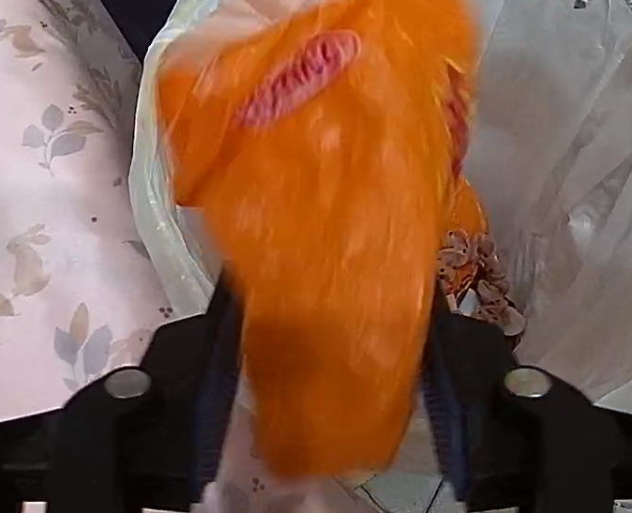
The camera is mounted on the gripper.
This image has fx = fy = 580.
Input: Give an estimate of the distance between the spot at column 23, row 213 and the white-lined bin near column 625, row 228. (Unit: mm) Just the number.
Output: 264
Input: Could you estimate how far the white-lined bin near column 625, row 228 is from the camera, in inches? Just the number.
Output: 10
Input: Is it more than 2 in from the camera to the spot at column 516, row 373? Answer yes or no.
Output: Yes.
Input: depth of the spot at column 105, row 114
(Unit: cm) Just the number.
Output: 23
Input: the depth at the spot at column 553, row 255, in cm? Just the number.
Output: 34
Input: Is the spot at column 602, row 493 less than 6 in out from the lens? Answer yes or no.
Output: Yes.
